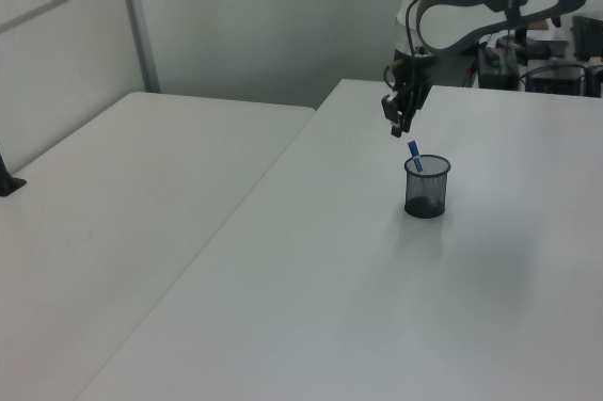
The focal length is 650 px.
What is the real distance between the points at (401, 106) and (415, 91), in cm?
3.8
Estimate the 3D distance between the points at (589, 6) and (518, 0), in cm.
9.8
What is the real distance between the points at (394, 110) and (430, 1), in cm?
25.0
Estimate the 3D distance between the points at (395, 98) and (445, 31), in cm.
23.1
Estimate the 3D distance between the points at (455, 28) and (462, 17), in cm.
1.9
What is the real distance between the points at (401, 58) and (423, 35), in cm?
15.5
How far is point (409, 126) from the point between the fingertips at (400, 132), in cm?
2.1
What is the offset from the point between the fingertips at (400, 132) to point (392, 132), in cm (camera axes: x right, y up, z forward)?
-2.0, -0.4, -2.0
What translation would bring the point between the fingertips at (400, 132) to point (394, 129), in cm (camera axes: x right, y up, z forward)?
-1.7, 0.1, -2.8
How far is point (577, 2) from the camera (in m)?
0.901
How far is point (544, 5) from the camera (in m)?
0.919
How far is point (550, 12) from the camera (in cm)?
92.3
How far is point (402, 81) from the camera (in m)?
1.202
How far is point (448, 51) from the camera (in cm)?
102.3
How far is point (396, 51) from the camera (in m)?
1.197
